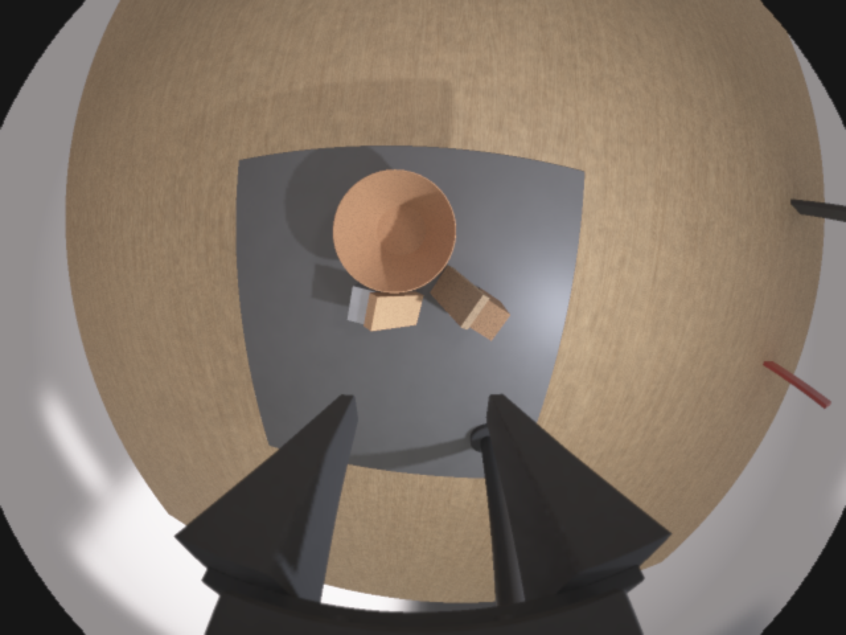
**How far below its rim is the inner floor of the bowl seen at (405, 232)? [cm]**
Around 9.8 cm

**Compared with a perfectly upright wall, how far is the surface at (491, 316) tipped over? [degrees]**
Around 90 deg

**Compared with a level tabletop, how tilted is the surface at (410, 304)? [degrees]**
Around 50 deg

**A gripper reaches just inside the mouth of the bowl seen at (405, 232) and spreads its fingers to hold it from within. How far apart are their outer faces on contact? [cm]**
Around 19.9 cm

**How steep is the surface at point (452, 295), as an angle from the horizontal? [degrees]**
Around 56 deg

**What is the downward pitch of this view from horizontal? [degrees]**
Around 72 deg

